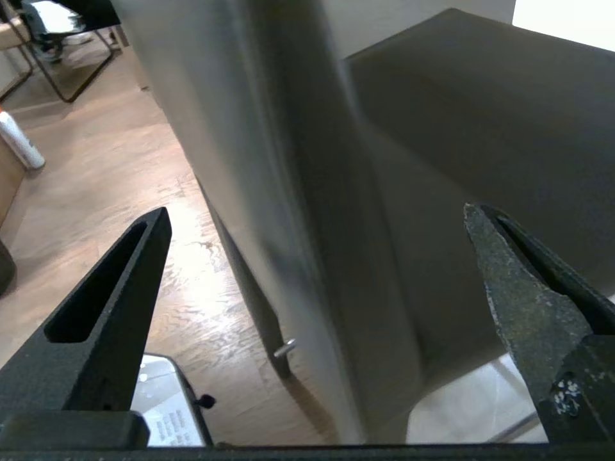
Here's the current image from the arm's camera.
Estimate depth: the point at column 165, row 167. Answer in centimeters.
145 cm

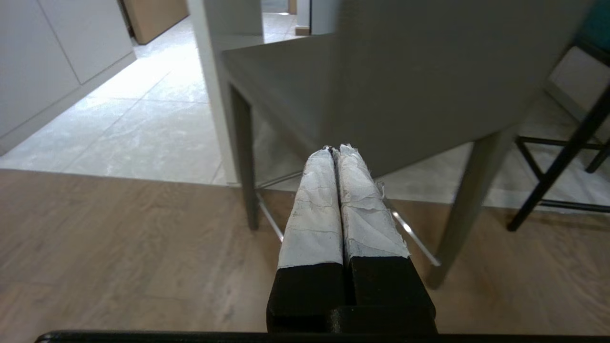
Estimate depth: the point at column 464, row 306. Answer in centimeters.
80 cm

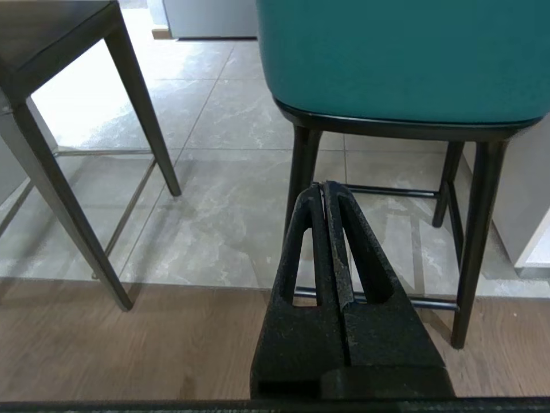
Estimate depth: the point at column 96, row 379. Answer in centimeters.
78 cm

